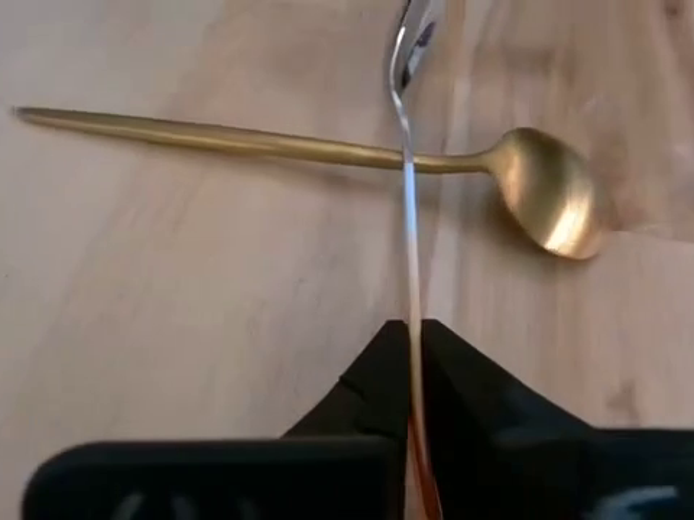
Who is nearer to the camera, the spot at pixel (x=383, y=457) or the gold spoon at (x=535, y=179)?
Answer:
The spot at pixel (x=383, y=457).
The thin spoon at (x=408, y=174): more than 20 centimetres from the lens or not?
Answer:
No.
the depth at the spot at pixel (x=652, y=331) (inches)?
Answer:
Approx. 4.1 inches.
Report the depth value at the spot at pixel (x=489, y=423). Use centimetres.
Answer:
Approx. 6.0 centimetres.
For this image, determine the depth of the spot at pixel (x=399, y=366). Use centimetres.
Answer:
Approx. 7.8 centimetres.
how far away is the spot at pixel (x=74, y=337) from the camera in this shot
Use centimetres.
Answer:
Approx. 10.3 centimetres.
